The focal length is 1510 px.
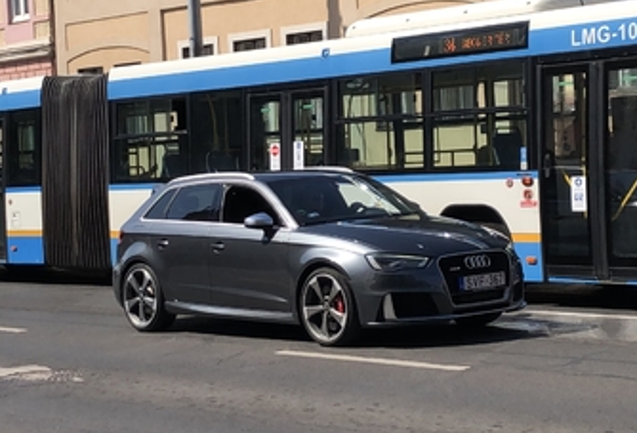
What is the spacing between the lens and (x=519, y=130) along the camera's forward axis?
49.1ft

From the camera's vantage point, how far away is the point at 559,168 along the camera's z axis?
14594mm

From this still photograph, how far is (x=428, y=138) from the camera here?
15981 mm

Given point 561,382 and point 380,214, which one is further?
point 380,214

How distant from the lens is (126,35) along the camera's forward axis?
35997mm

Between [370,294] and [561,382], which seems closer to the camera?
[561,382]

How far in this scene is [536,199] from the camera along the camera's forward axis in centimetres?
1480

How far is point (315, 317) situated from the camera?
12705 mm

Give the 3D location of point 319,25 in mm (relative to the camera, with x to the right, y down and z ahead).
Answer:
(19, -3929, 30928)

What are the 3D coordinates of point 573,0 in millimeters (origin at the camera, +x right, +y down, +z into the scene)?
(2595, -2195, 15255)

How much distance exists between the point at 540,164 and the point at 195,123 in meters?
5.78

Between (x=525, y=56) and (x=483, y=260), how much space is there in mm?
3329

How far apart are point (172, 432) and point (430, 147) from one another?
7175 millimetres

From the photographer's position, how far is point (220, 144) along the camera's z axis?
18733 millimetres

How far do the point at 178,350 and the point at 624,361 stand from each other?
404 cm

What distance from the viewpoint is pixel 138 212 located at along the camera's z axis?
1486 centimetres

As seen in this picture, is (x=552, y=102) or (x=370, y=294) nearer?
(x=370, y=294)

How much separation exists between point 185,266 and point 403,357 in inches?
115

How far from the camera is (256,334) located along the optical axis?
13807mm

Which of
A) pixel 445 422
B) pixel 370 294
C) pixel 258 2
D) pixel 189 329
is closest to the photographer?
pixel 445 422

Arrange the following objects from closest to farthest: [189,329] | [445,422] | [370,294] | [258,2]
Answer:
1. [445,422]
2. [370,294]
3. [189,329]
4. [258,2]

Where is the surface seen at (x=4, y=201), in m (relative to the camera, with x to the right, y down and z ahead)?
(-4.65, -0.23, 22.43)

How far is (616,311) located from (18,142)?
10898 millimetres
